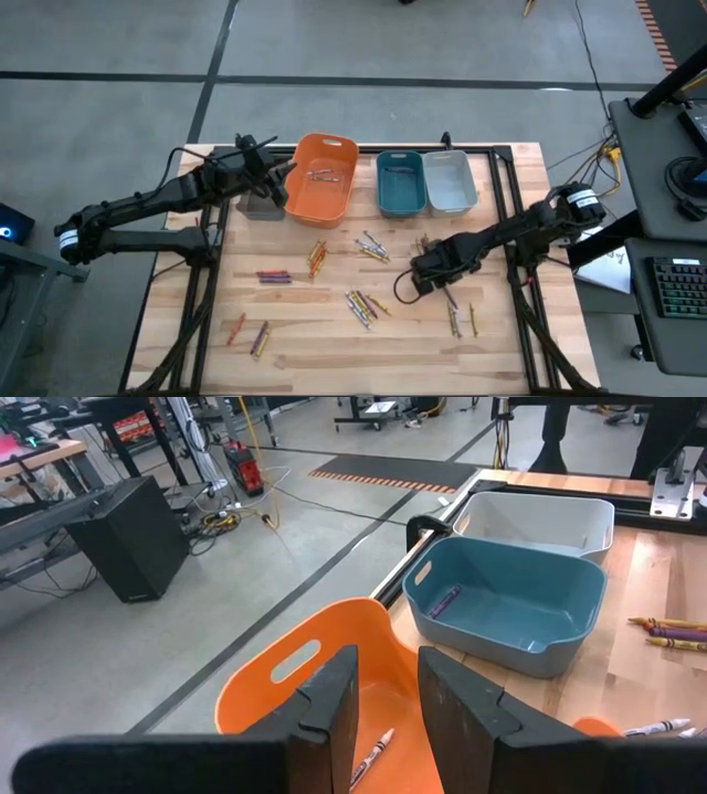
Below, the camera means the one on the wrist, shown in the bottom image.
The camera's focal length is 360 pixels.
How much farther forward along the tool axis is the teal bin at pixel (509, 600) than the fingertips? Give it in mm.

360

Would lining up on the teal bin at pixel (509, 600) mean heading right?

yes

